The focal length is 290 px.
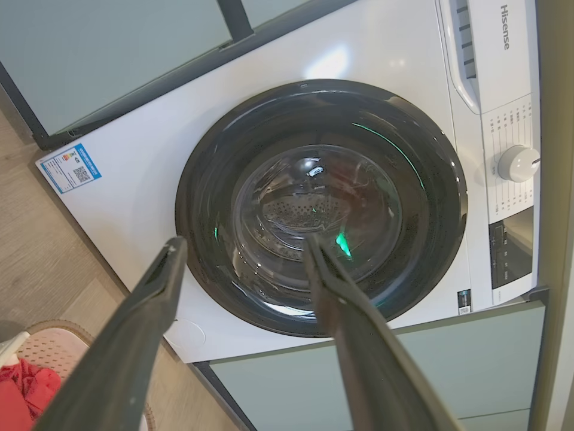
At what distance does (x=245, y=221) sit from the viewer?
549 mm

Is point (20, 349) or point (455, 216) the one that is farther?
point (455, 216)

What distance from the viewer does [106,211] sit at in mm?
537

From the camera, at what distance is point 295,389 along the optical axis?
809 millimetres

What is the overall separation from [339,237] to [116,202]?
42.9 centimetres

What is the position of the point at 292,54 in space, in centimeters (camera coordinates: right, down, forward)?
(0.7, -22.3, 40.0)

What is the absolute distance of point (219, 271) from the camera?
21.89 inches

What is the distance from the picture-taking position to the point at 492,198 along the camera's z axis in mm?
510

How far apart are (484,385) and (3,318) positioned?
3.427 ft

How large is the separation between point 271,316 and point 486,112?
0.500 metres

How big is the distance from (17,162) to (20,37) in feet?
0.740

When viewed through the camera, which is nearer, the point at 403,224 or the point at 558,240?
the point at 403,224

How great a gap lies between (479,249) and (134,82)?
0.656 metres

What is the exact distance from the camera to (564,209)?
55.1cm

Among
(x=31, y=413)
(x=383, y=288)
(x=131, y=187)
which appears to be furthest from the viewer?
(x=383, y=288)

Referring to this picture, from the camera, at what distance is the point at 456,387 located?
2.578 feet

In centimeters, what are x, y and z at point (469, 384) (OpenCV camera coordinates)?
(45.2, 42.0, 77.6)

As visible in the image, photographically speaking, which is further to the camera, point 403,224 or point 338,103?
point 403,224

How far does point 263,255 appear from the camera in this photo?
1.903 ft

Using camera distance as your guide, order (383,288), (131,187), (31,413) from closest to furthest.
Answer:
(31,413)
(131,187)
(383,288)

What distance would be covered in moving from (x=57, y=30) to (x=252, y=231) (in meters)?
0.458

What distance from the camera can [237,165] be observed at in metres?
0.474

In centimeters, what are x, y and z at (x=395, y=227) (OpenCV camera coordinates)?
(18.8, 2.1, 53.9)
